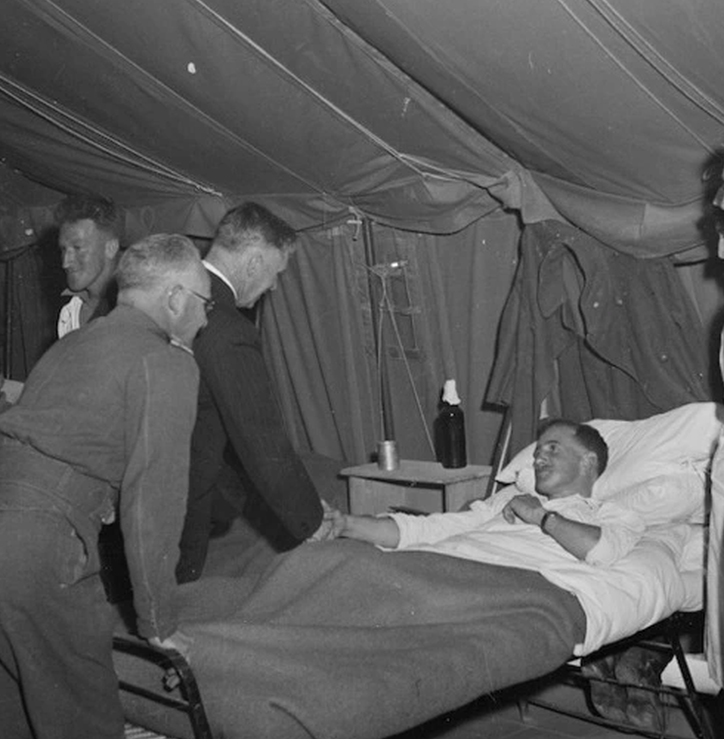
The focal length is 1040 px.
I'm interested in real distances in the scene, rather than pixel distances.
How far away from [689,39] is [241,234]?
162 cm

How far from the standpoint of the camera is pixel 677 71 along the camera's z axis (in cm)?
325

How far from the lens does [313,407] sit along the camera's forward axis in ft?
21.1

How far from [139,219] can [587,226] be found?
121 inches

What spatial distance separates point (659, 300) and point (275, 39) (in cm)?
193

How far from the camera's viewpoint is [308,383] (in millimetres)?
6441

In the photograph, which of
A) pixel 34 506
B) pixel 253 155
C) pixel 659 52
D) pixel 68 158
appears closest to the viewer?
pixel 34 506

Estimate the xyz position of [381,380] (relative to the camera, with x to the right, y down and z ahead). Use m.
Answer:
(0.12, 0.06, 5.97)

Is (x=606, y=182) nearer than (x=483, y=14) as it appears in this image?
No

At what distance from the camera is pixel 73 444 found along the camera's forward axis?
261 centimetres

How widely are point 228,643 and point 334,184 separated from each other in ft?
10.2

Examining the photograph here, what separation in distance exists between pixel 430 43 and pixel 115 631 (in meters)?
2.22

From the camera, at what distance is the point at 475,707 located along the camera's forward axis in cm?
433

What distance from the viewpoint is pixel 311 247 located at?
20.4 feet

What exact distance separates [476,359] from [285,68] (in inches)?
74.5

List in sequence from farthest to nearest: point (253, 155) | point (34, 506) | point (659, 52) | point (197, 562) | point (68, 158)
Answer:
point (68, 158) > point (253, 155) > point (197, 562) > point (659, 52) > point (34, 506)

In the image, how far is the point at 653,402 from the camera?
4508 millimetres

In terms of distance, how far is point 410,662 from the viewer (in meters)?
2.86

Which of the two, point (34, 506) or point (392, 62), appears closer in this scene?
point (34, 506)

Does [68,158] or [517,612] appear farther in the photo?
[68,158]

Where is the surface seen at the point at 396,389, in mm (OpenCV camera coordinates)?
(200, 115, 5968)

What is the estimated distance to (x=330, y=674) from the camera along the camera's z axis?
2703 mm

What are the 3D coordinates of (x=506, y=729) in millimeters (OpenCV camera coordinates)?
(585, 1462, 4183)
